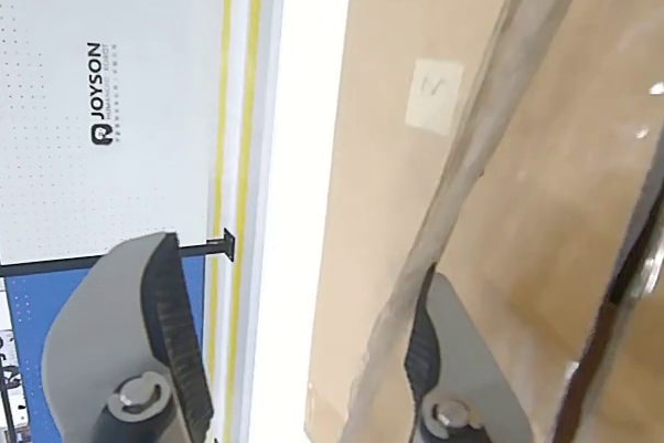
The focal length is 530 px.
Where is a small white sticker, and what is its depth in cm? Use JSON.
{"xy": [432, 99], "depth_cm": 36.2}
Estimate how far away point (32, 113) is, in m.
2.056
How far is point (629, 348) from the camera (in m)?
0.272
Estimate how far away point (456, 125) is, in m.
0.349
